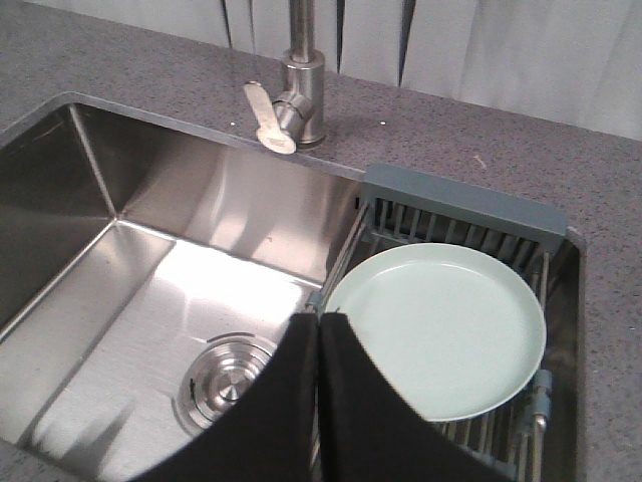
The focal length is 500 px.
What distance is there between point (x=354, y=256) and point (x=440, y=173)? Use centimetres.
~12.5 centimetres
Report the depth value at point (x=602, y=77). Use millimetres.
I'd estimate 537 millimetres.
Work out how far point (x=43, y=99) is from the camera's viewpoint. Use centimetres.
I'd estimate 59.2 centimetres.
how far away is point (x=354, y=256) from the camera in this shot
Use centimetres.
Maybe 52.2 centimetres.
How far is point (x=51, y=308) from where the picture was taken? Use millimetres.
Depth: 630 millimetres.
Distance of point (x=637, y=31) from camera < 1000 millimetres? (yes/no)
Yes
